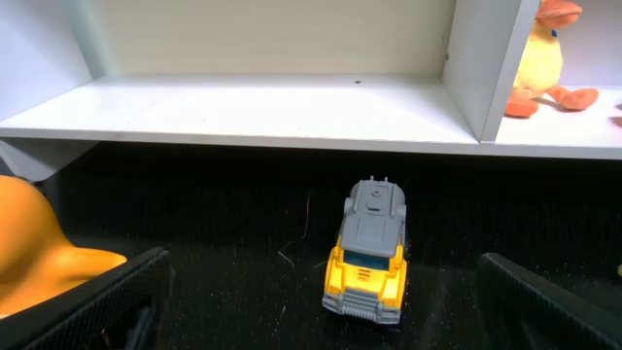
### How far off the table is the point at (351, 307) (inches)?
About 1.0 inches.

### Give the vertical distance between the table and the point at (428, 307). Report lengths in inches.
About 0.0 inches.

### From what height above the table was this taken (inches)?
About 9.1 inches.

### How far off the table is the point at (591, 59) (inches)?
About 5.0 inches.

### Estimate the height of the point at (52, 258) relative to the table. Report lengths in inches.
About 3.2 inches.

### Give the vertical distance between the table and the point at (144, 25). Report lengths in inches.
About 6.8 inches.

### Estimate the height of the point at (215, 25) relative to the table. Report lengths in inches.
About 6.7 inches.

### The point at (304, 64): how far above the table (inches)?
About 4.6 inches.

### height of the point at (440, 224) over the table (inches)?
About 0.0 inches.

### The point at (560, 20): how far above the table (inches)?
About 7.2 inches.

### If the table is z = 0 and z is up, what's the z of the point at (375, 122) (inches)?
About 3.9 inches.

